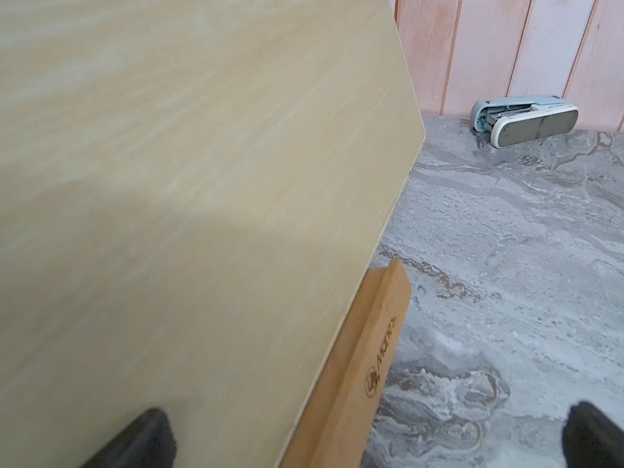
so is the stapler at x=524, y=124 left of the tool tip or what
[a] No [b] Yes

a

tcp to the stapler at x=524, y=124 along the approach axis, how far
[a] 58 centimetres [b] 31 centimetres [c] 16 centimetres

b

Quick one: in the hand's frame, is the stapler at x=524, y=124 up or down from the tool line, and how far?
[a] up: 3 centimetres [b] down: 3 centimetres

b

